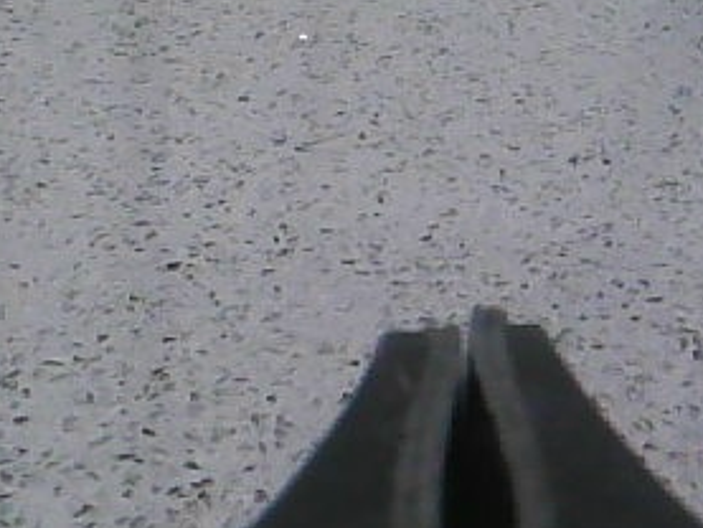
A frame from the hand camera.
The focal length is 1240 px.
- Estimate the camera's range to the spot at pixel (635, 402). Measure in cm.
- The spot at pixel (635, 402) appears at a camera distance of 20.2 cm.
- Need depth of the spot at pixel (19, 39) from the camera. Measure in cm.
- The range from the camera to the spot at pixel (19, 39) is 31.3 cm.
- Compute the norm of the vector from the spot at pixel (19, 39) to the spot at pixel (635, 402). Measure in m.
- The spot at pixel (19, 39) and the spot at pixel (635, 402) are 0.186 m apart.
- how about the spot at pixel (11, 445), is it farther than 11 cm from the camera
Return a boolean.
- True
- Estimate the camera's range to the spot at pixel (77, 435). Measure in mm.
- The spot at pixel (77, 435) is at a depth of 200 mm.
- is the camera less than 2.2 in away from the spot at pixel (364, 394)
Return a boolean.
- False
